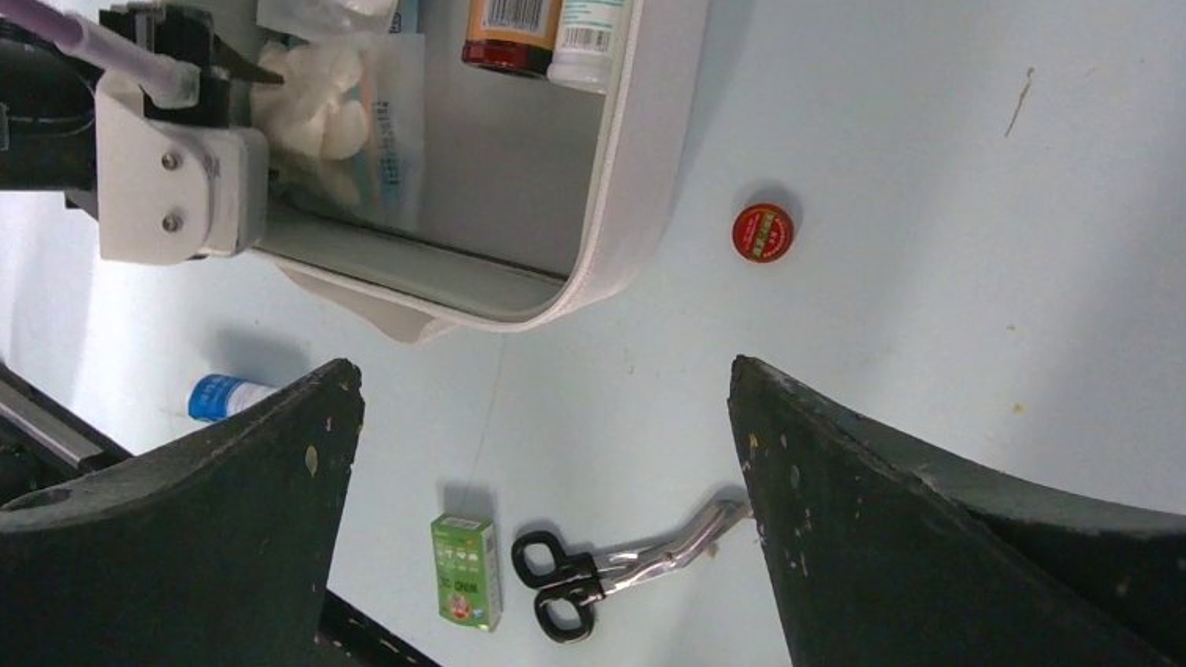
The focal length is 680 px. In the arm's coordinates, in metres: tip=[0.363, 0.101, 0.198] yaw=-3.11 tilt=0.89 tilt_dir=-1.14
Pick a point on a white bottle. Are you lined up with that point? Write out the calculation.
White bottle: at (576, 44)
Going straight down, the gripper lands at: (719, 299)
Gap right in the picture ≈ -0.047 m
Gap up in the picture ≈ 0.107 m
Picture right, in the arm's axes = (cos(yaw), sin(yaw)) = (cos(-3.11), sin(-3.11)) = (-1.000, -0.032)
Picture up, in the arm's axes = (-sin(yaw), cos(yaw)) = (0.032, -1.000)
Move = gap right * picture right + gap up * picture up = -0.047 * (-1.000, -0.032) + 0.107 * (0.032, -1.000) = (0.050, -0.105) m
Goal = tip + move = (0.363, 0.101) + (0.050, -0.105) = (0.413, -0.004) m
Length of the move = sqrt(0.050^2 + (-0.105)^2) = 0.116 m
Lined up (within 0.02 m)? 0.116 >= 0.02, so no
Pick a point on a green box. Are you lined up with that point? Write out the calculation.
Green box: at (464, 537)
Going straight down, the gripper lands at: (719, 299)
Gap right in the picture ≈ -0.136 m
Gap up in the picture ≈ -0.138 m
Picture right, in the arm's axes = (cos(yaw), sin(yaw)) = (cos(-3.11), sin(-3.11)) = (-1.000, -0.032)
Picture up, in the arm's axes = (-sin(yaw), cos(yaw)) = (0.032, -1.000)
Move = gap right * picture right + gap up * picture up = -0.136 * (-1.000, -0.032) + (-0.138) * (0.032, -1.000) = (0.132, 0.142) m
Goal = tip + move = (0.363, 0.101) + (0.132, 0.142) = (0.495, 0.243) m
Length of the move = sqrt(0.132^2 + 0.142^2) = 0.194 m
Lined up (within 0.02 m)? 0.194 >= 0.02, so no
